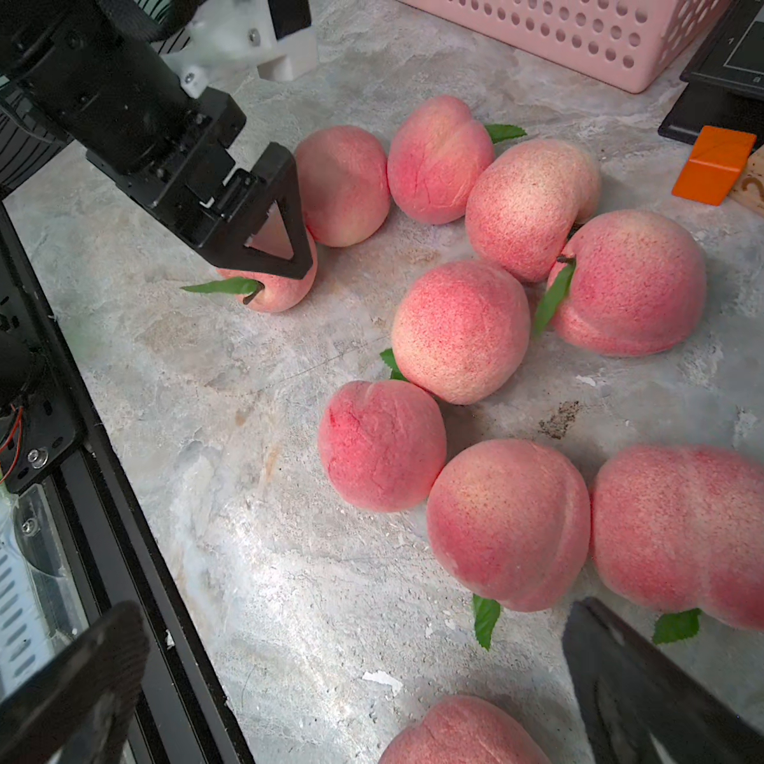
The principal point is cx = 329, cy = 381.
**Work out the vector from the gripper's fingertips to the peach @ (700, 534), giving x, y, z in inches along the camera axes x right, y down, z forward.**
5.4, 0.3, 2.9

